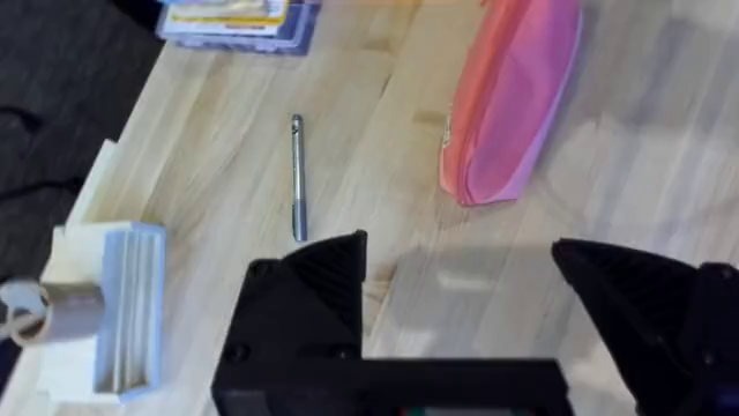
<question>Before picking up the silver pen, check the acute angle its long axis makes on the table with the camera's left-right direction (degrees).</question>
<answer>87</answer>
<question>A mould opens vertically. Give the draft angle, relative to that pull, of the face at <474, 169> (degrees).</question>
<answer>21</answer>
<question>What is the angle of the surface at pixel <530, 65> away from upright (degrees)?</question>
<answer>42</answer>
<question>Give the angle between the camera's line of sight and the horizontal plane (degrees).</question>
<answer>71</answer>
